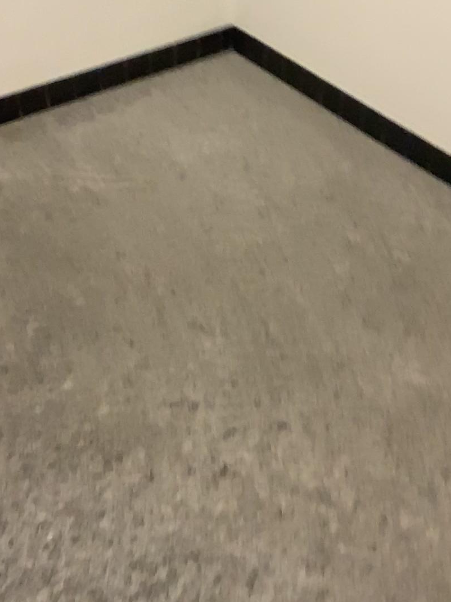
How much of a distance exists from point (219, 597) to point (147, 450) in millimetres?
363

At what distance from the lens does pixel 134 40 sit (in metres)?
2.99

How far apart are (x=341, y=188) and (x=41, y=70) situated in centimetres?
104

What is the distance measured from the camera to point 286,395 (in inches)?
79.1

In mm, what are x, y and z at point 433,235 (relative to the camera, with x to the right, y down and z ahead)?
(563, -178, 2419)

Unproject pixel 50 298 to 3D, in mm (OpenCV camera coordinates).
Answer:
(-434, -7, 2232)

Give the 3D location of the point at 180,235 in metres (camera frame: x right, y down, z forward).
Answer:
(-0.12, -0.18, 2.43)

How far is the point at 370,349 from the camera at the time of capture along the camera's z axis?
83.1 inches

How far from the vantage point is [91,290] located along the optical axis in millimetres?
2257

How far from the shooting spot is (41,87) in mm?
2856

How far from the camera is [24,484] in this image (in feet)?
6.02

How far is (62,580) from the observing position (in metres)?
1.68

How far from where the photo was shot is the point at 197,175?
8.63 feet

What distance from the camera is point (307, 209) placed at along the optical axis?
2.51 meters

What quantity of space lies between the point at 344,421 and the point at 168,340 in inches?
18.2
